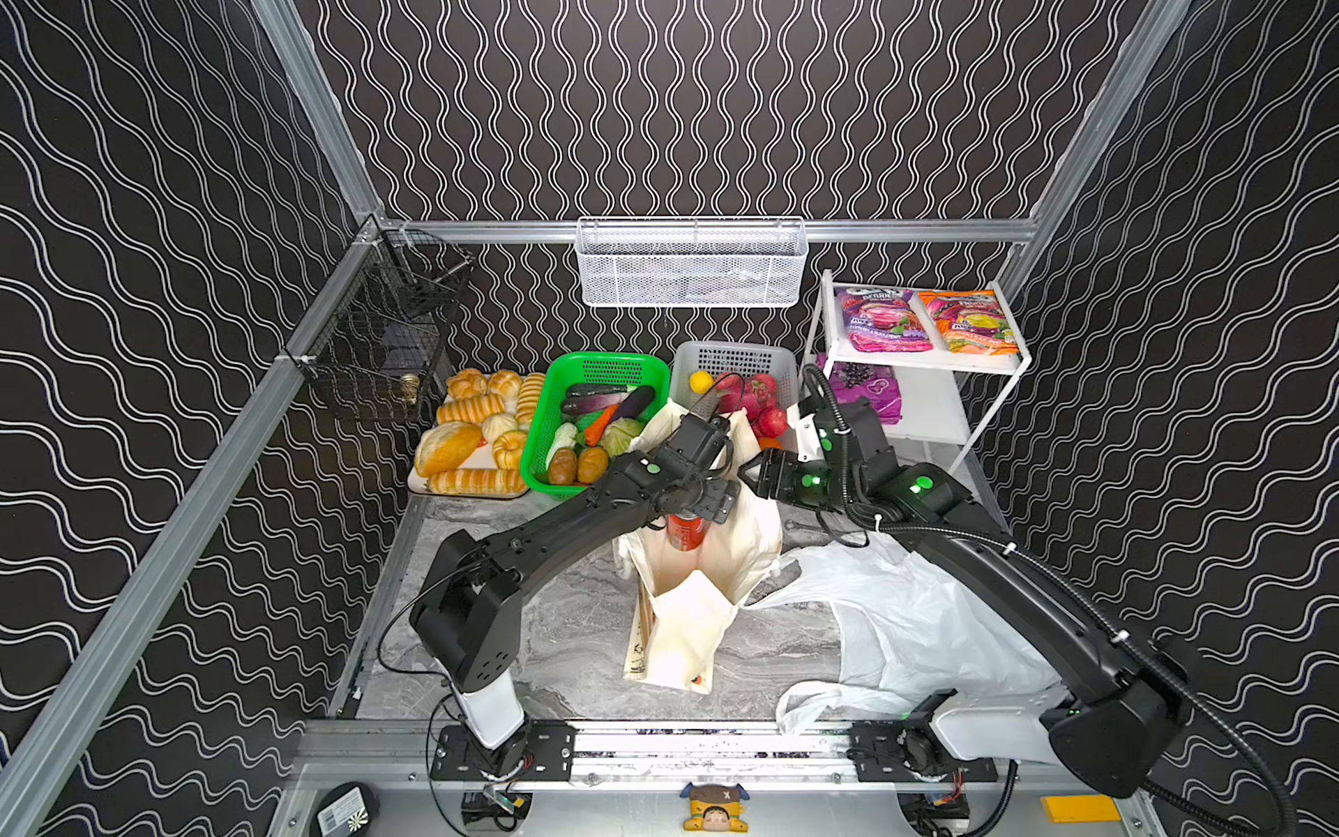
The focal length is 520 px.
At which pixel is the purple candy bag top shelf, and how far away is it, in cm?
(879, 321), 81.0 cm
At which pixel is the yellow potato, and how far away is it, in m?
(591, 459), 1.022 m
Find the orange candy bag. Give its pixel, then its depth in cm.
(971, 323), 81.3 cm
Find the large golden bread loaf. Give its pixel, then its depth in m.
(441, 448), 1.039 m
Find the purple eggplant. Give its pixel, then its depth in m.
(637, 400), 1.158 m
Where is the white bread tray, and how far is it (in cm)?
(482, 459), 110.3 cm
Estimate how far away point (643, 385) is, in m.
1.20
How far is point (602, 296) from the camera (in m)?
0.91
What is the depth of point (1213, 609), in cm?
62.8
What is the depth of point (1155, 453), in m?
0.71
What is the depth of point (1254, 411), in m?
0.58
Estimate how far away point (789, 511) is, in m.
1.02
